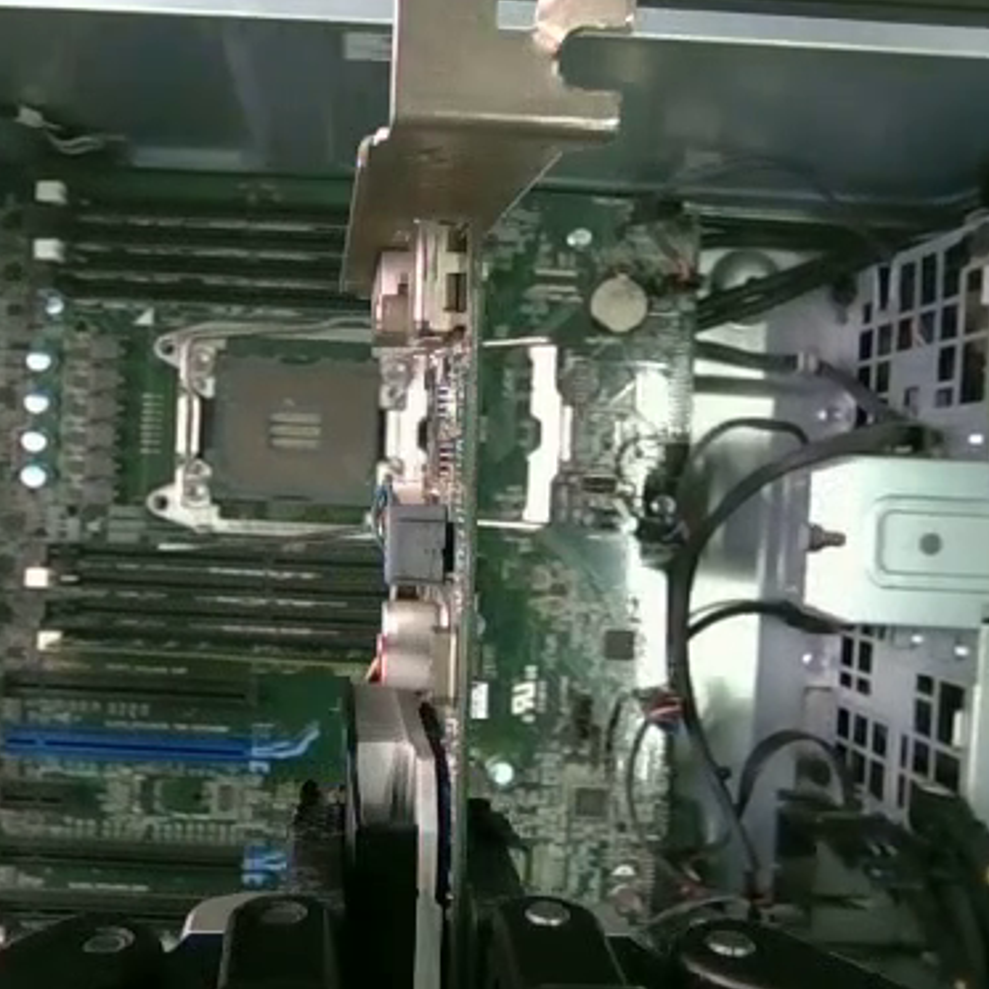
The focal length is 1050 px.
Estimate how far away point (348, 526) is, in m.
0.375
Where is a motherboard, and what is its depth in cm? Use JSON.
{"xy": [104, 521], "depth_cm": 37.7}
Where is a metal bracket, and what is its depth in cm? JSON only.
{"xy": [942, 547], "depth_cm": 29.9}
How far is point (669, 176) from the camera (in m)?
0.352
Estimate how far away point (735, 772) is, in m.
0.390
